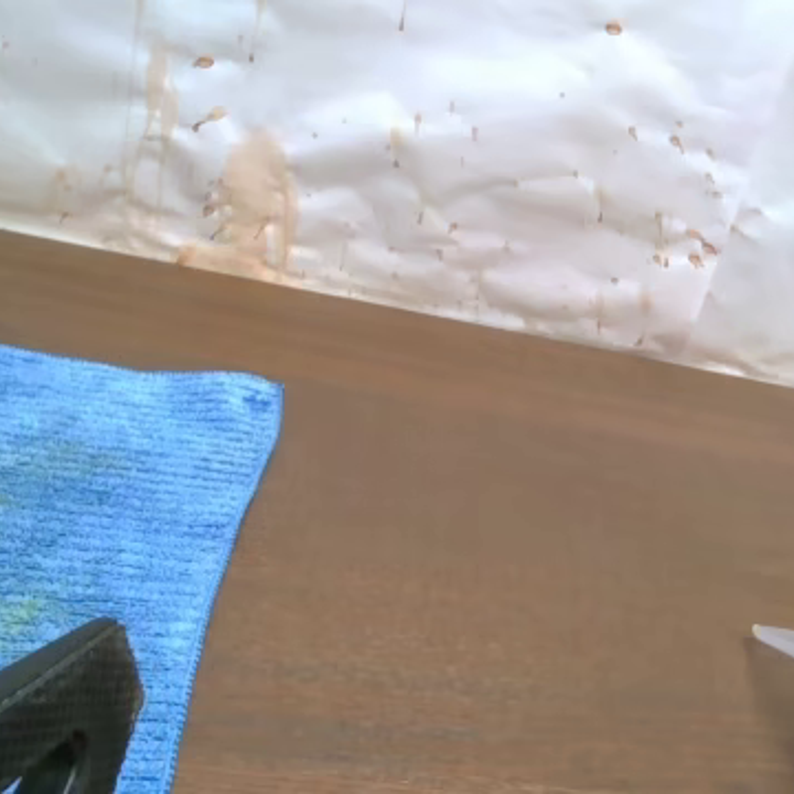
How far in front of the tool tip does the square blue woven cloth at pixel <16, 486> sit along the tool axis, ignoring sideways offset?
19.9 centimeters
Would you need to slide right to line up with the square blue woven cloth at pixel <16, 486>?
No
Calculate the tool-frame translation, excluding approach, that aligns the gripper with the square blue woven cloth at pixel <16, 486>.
Left by 22.6 centimeters, down by 11.3 centimeters
